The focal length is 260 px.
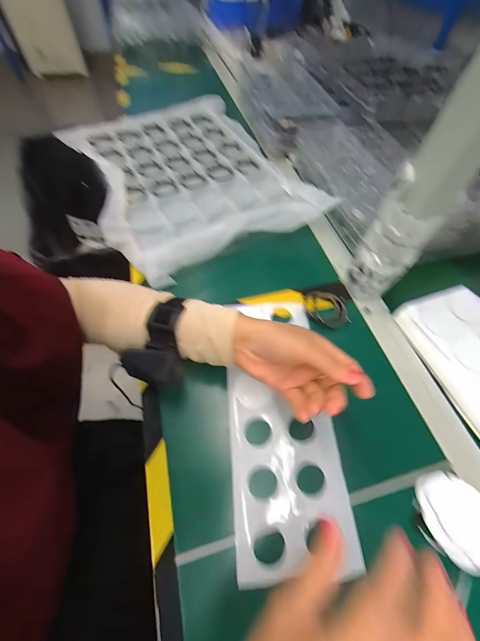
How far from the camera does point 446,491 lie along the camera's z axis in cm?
24.5

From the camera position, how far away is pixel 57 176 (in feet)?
2.929

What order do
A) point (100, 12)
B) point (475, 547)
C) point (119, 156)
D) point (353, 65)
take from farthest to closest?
point (100, 12) → point (353, 65) → point (119, 156) → point (475, 547)

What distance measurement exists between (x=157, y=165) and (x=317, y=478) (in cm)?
57.2

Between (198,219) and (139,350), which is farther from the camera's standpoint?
(198,219)

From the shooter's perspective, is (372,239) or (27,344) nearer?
(27,344)

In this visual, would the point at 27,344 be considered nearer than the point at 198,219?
Yes

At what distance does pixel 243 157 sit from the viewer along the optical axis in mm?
541

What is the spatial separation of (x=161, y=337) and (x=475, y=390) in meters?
0.349

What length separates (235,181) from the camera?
18.72 inches

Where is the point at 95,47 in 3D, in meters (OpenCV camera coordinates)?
(-1.037, -1.958, 1.864)

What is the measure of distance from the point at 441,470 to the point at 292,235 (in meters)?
0.337

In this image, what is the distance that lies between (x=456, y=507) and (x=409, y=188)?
30.1cm

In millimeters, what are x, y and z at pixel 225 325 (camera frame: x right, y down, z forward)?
(-14, 5, 256)

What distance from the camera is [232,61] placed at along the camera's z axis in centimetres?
76.1

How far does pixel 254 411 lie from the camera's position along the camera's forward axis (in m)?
0.287

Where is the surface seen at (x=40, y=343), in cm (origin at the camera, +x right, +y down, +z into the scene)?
(-18.0, 2.1, 23.5)

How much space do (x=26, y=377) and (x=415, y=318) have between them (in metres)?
0.440

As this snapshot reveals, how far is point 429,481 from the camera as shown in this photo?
252 millimetres

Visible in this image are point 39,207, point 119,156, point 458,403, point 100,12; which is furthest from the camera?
point 100,12

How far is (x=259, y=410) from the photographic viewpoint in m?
0.288

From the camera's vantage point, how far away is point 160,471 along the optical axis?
0.254m

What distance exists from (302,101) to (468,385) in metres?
0.700
